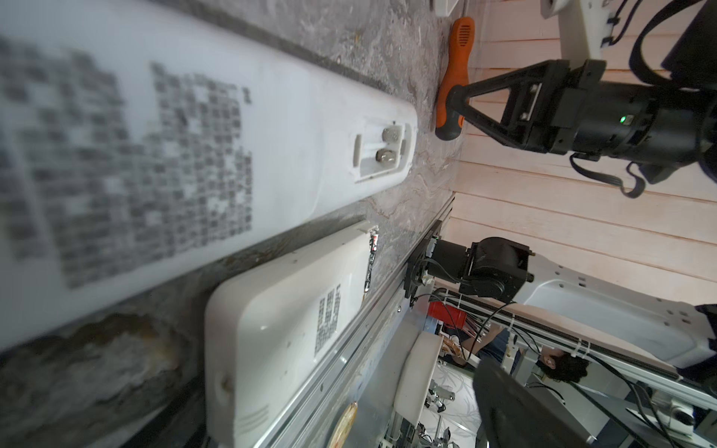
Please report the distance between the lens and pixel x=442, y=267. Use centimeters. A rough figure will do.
The estimated depth of pixel x=442, y=267 from the camera is 41 cm.

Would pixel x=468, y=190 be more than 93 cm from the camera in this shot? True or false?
false

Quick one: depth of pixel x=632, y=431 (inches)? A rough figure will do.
Measured from the camera, pixel x=632, y=431 is 20 in away.

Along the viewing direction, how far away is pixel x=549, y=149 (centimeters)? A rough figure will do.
From the viewpoint of this photo, pixel x=549, y=149 is 22 cm away.

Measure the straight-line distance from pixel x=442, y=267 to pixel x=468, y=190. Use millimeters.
Pixel x=442, y=267 and pixel x=468, y=190 sit about 362 mm from each other.

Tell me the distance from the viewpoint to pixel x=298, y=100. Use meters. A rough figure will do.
From where the picture was taken, pixel x=298, y=100 is about 0.07 m away.

